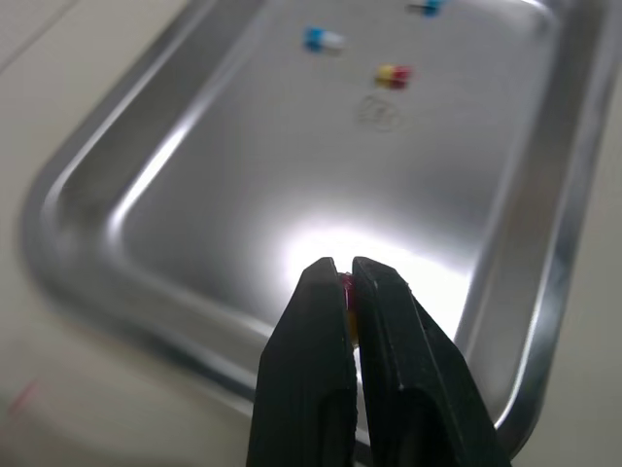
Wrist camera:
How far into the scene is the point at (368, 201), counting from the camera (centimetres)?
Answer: Roughly 18.7 cm.
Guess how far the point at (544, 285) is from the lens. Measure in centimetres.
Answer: Its depth is about 15.2 cm.
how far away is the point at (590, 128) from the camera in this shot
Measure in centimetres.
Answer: Depth: 18.1 cm.
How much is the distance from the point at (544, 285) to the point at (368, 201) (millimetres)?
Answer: About 82 mm, straight-line.
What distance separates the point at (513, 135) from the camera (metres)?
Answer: Looks like 0.203 m.
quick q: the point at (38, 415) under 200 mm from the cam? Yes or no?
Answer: yes
